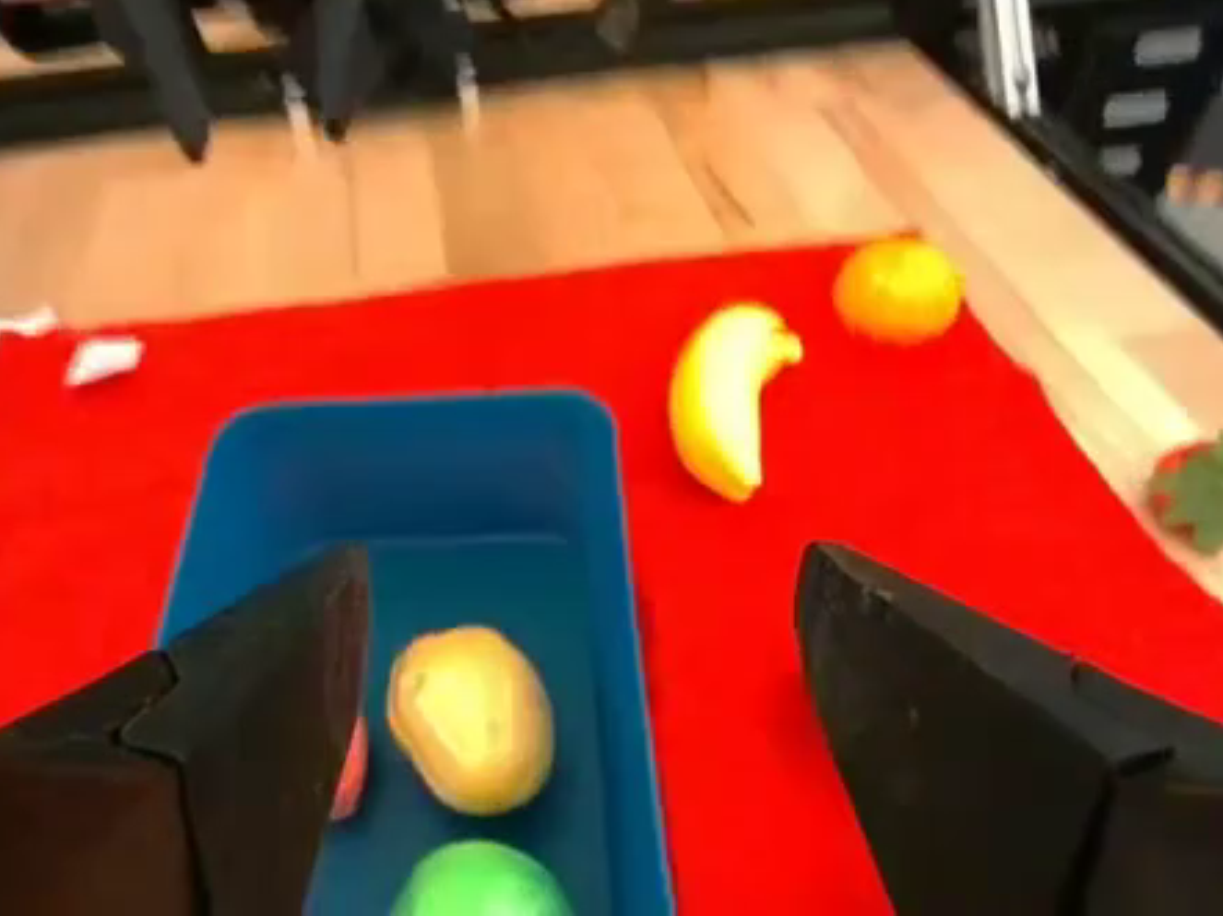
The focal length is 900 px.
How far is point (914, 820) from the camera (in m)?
0.08
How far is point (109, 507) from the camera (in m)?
0.35
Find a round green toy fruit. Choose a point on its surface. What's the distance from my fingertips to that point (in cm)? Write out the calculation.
Where the fingertips would meet: pixel (592, 584), depth ≈ 11.0 cm
Round green toy fruit: pixel (480, 878), depth ≈ 20.7 cm
Forward = object depth − fingertip depth = 20.7 − 11.0 = 9.7 cm
Right of the fingertips ≈ -1.7 cm
Down from the fingertips ≈ 8.6 cm
Total distance = √(forward² + right² + down²) = √(9.7² + (-1.7)² + 8.6²) = 13.1 cm
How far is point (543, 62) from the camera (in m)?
0.58
